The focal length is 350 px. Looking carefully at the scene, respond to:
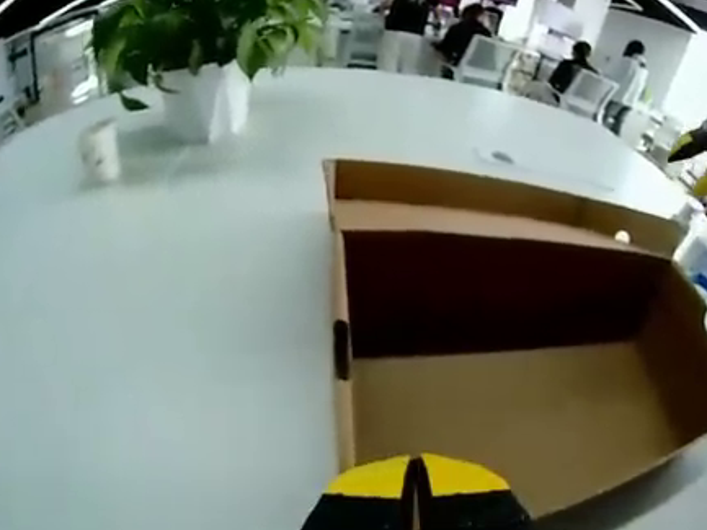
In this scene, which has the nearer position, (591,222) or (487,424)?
(487,424)

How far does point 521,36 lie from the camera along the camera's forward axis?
3084 mm

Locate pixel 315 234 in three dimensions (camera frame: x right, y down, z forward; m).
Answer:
(-0.037, -0.030, 0.334)

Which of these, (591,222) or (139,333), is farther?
(591,222)

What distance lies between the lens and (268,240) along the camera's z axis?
32.4 cm

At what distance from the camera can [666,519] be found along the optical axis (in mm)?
121

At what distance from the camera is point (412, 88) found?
0.794 metres

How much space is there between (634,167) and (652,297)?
0.699 meters

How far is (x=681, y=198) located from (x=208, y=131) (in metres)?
1.097

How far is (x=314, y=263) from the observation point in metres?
0.304

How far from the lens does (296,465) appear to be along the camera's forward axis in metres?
0.179

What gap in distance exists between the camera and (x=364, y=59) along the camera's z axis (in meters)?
2.655

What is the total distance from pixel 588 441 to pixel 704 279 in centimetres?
33.3

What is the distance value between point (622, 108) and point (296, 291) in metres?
3.886

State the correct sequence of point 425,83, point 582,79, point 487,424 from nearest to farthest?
point 487,424 → point 425,83 → point 582,79

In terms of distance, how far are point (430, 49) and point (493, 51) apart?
0.515 meters

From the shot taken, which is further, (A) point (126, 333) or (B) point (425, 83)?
(B) point (425, 83)

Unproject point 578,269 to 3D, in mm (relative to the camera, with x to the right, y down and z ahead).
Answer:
(165, 0, 217)

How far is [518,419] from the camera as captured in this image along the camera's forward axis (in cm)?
20.0

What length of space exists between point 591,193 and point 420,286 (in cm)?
47.3

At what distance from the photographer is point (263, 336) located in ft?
0.805

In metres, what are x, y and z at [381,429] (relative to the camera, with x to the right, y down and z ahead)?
(0.015, 0.102, 0.198)

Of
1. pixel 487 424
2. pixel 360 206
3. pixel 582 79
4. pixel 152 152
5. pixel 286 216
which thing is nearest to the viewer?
pixel 487 424
